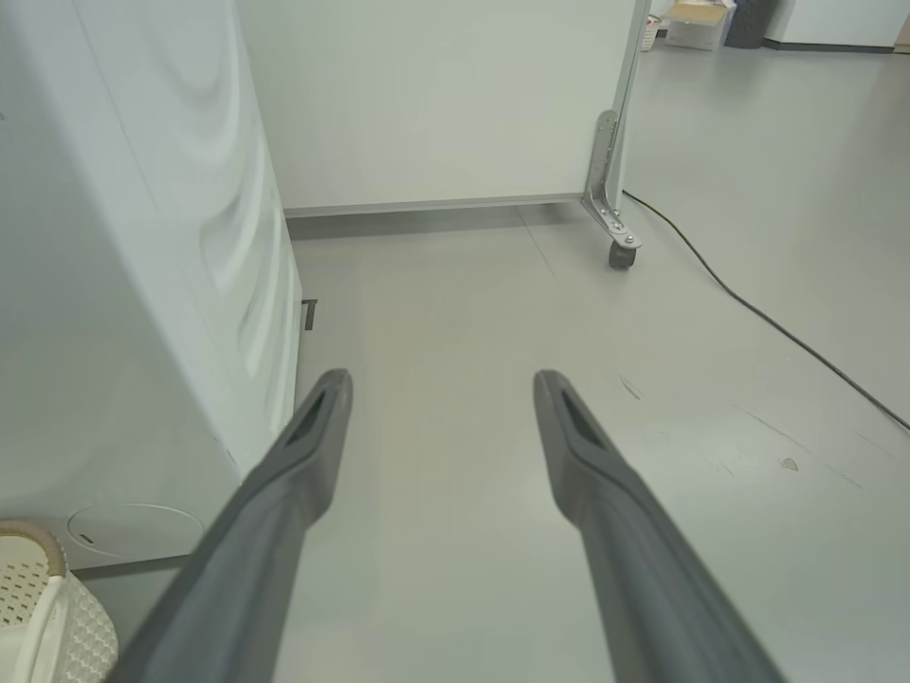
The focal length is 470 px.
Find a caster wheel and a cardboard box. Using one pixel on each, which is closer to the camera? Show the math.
Caster wheel: at (619, 254), depth: about 84.0 cm
Cardboard box: at (703, 34), depth: about 235.7 cm
Depths: 84.0 < 235.7
Closer: caster wheel
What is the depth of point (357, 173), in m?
0.830
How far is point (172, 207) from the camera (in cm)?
29.9
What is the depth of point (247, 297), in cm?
45.3
